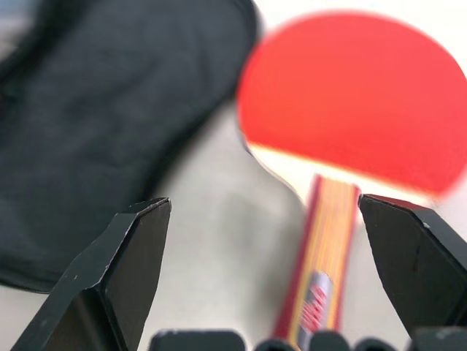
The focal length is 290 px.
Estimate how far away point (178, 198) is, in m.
0.192
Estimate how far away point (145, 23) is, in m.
0.247
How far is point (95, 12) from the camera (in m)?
0.250
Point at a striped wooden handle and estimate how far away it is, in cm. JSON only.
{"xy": [311, 303], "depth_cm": 13.9}
